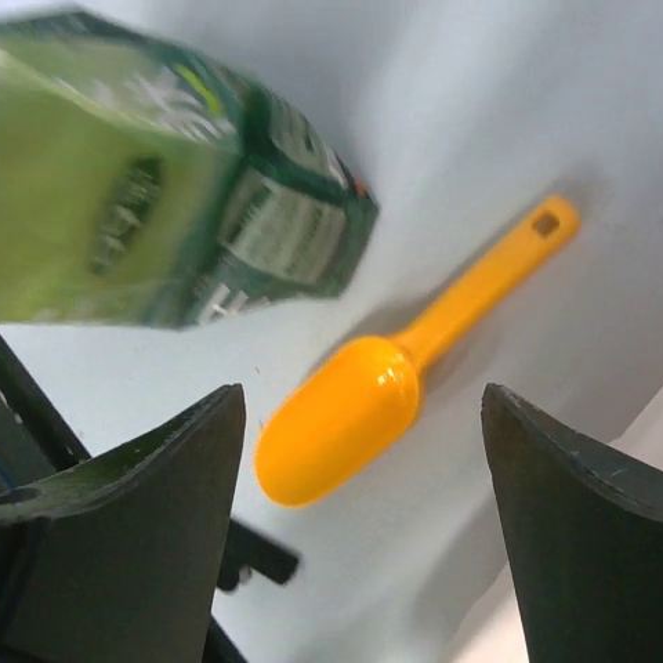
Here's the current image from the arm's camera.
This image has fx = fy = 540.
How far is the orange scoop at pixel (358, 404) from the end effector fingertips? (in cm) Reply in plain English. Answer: It measures 16.5 centimeters.
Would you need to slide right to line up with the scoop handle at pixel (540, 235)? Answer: Yes
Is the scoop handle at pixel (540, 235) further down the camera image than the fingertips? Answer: No.
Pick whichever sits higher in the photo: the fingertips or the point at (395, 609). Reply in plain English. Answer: The fingertips are higher in the photo.
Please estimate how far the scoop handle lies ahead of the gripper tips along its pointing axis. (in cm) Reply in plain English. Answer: 13.6 centimeters.
